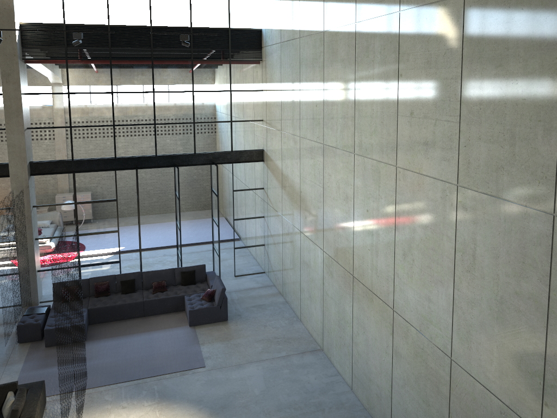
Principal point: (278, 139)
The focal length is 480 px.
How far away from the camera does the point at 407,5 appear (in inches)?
266

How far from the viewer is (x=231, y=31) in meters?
13.6

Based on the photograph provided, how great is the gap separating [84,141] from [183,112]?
8.88ft

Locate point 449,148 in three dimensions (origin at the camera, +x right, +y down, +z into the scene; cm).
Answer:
(215, 11, 602)

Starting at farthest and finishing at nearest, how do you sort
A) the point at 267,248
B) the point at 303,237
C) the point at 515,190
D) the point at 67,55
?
the point at 267,248 > the point at 67,55 > the point at 303,237 > the point at 515,190

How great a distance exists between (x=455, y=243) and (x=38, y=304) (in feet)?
37.3

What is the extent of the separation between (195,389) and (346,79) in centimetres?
657

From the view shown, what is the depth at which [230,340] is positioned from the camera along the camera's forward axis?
429 inches

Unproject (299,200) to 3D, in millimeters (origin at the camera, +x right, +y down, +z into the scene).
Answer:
(502, 1456, 11436)

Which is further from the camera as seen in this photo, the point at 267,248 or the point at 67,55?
the point at 267,248

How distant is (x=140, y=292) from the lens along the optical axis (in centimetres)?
1241

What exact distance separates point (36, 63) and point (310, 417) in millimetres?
10309

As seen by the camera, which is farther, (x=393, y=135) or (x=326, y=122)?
(x=326, y=122)

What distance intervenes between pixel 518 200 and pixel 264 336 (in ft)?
25.5

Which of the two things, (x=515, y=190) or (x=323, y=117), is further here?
(x=323, y=117)

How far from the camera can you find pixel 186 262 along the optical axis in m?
15.7

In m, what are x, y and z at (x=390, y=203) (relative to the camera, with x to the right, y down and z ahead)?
(1.75, 1.00, 7.42)

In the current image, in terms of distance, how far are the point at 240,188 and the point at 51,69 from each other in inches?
238

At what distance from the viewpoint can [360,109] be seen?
8229 mm

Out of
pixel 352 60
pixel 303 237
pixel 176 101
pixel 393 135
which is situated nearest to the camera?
pixel 393 135

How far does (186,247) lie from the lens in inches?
672

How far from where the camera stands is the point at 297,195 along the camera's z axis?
1157 centimetres

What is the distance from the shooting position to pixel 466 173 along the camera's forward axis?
5.72 meters
